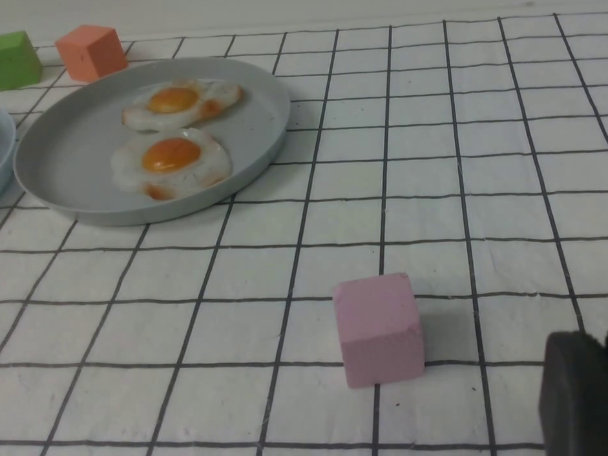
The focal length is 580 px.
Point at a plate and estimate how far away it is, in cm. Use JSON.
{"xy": [73, 137], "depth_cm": 43.2}
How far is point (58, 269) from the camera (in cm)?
33.8
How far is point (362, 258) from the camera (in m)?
0.32
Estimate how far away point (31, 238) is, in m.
0.36
